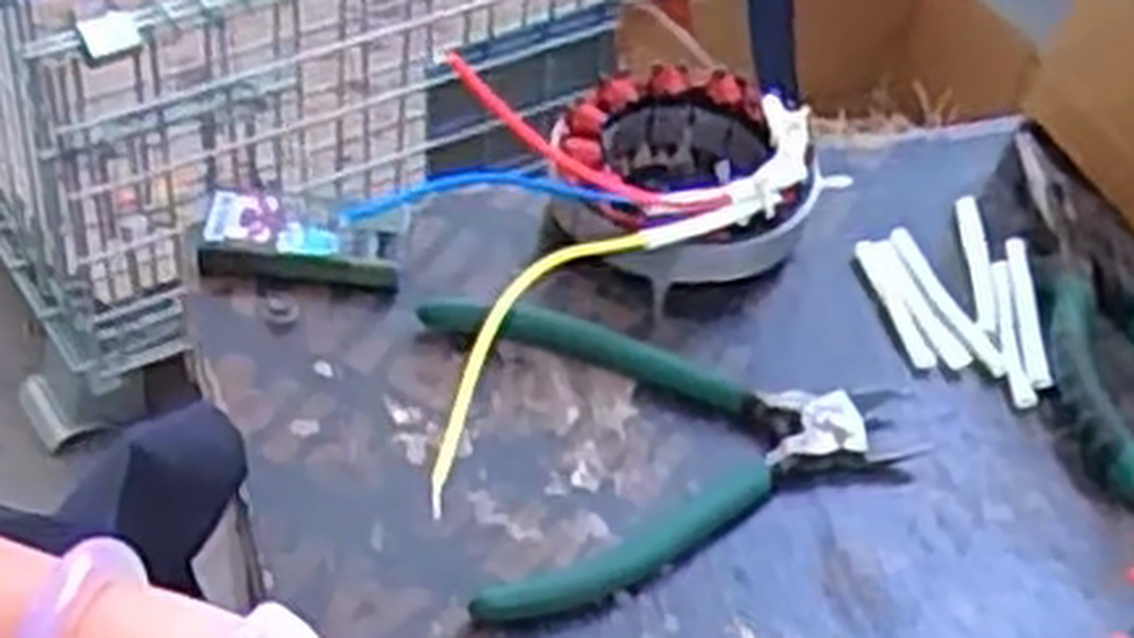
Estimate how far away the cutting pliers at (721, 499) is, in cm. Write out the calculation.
Edges: (418, 309), (918, 454)
Real size across the view ≈ 15.6 cm
Size in the image = sqrt((918 - 418)^2 + (454 - 309)^2) = 521 px
Focal length ≈ 1620 px
Depth = focal length * real size / size in the image = 1620 * 15.6 / 521 = 48.5 cm
